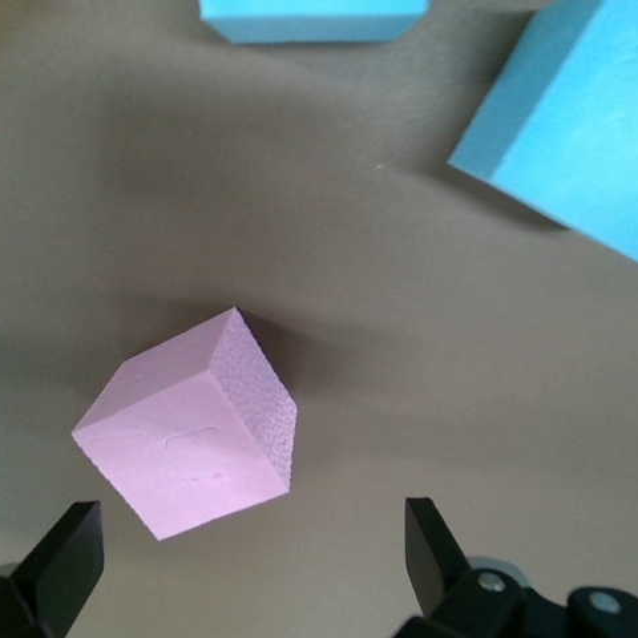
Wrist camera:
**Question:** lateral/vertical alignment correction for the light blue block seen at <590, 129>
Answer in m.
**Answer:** Right by 0.094 metres / up by 0.115 metres

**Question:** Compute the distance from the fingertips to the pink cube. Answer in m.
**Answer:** ~0.038 metres

